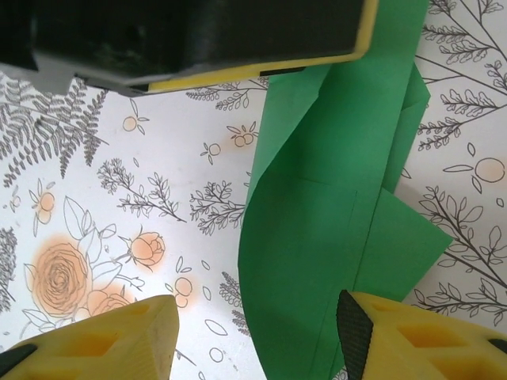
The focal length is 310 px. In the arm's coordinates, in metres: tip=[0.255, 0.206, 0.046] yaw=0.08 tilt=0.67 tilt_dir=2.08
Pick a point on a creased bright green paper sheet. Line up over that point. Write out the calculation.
Creased bright green paper sheet: pixel (325, 227)
Going straight down, the gripper lands at: (282, 291)
Error right in the image ≈ 0.018 m
Error up in the image ≈ 0.024 m
Image right, in the arm's axes = (cos(yaw), sin(yaw)) = (cos(0.08), sin(0.08)) = (0.997, 0.080)
Image up, in the arm's axes = (-sin(yaw), cos(yaw)) = (-0.080, 0.997)
Move = error right × image right + error up × image up = 0.018 × (0.997, 0.080) + 0.024 × (-0.080, 0.997) = (0.016, 0.025) m
Goal = tip + move = (0.255, 0.206) + (0.016, 0.025) = (0.271, 0.231) m
Distance to move = √(0.016² + 0.025²) = 0.030 m
Lined up before moving (within 0.02 m)? 0.030 ≥ 0.02, so no
